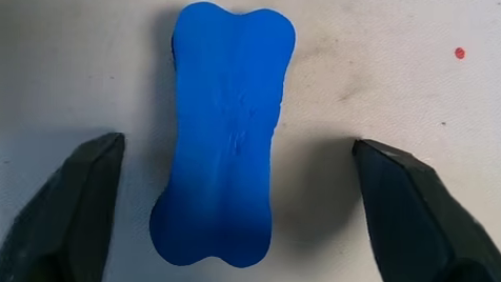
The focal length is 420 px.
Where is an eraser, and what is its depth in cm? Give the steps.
Pixel: (226, 148)
Opposite edges: (207, 257), (236, 14)
Size in the image = √((236 − 207)² + (257 − 14)²) = 245 px
True size ≈ 6.7 cm
Distance = focal length × true size ÷ size in the image = 420 × 6.7 ÷ 245 = 11.5 cm
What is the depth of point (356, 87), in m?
0.129
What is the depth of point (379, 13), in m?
0.129
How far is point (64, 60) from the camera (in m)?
0.128
